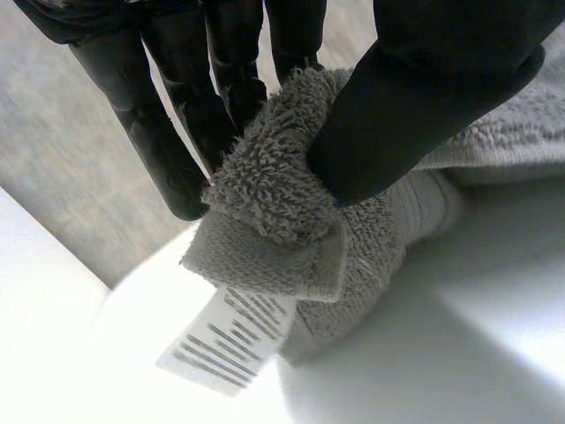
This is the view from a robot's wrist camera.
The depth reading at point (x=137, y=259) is 0.640 m.
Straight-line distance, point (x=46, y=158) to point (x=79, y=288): 0.220 m.
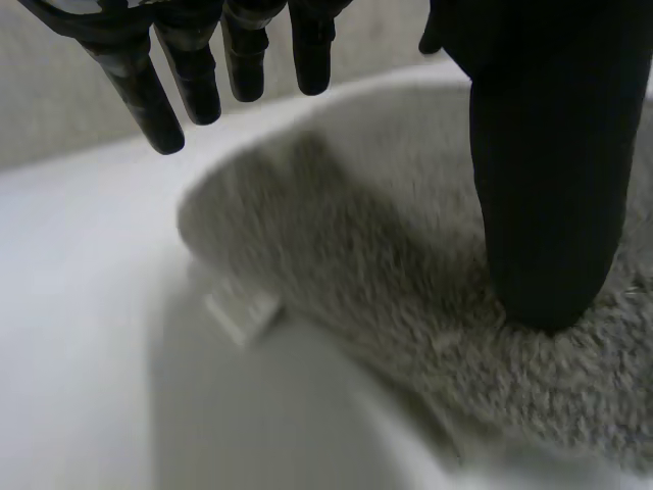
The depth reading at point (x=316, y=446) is 0.253 m.
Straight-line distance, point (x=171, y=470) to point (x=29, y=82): 0.534 m.
